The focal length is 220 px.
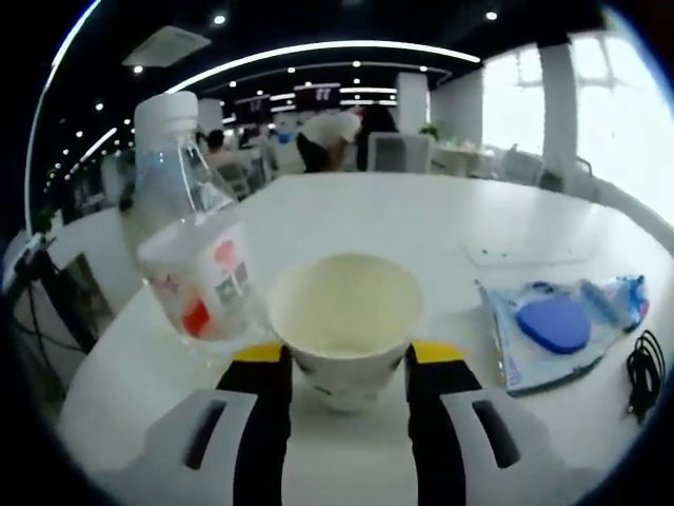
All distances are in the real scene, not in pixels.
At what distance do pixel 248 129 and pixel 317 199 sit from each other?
2.804 m

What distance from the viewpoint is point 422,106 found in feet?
14.147

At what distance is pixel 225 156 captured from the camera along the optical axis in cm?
211.4

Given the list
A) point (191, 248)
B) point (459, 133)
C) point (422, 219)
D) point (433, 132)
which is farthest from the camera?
point (459, 133)

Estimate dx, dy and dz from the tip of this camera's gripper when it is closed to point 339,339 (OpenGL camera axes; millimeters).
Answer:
(-1, -3, 3)

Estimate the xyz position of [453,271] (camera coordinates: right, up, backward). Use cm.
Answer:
(12.4, -2.8, -23.6)

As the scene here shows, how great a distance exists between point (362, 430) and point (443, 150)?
3148 millimetres

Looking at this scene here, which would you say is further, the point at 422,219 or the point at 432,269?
the point at 422,219

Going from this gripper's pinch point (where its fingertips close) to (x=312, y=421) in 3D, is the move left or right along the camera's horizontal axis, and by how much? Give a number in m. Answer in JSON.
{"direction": "left", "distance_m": 0.018}

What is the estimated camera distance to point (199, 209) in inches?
3.04

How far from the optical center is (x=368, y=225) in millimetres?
356

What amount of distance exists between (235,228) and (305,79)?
19.729ft

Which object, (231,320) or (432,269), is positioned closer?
(231,320)

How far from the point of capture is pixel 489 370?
4.80 inches

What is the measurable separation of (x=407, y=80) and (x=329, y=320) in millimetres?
5779

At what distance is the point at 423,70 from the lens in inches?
143.30

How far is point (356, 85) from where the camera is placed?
15.105 feet

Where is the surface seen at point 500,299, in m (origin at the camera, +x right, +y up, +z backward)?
(0.145, -0.050, -0.169)

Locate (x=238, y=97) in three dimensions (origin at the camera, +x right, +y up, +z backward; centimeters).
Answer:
(-269.7, 374.4, -421.6)

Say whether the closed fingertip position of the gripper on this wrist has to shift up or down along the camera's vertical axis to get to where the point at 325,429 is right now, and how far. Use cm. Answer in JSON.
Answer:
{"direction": "down", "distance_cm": 5.8}

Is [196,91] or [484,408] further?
[196,91]

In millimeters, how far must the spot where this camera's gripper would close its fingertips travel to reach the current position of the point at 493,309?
129

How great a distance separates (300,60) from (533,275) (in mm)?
5181

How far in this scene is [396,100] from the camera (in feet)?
14.763

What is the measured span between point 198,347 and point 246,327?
32mm

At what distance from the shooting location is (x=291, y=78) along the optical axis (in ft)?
13.632

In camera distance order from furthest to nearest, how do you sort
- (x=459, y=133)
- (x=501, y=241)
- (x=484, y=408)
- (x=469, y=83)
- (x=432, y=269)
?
(x=459, y=133), (x=469, y=83), (x=501, y=241), (x=432, y=269), (x=484, y=408)
